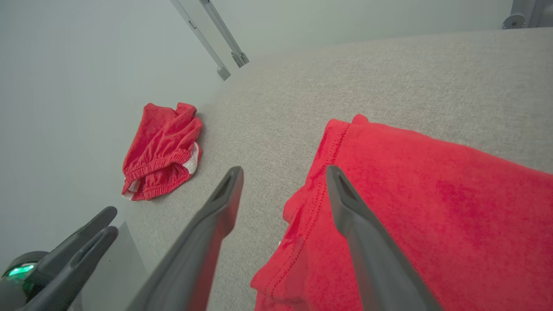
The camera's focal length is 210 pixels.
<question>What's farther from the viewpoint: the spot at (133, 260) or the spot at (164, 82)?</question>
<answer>the spot at (164, 82)</answer>
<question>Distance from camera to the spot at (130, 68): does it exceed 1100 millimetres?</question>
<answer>no</answer>
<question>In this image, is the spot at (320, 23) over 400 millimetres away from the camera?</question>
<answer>yes</answer>
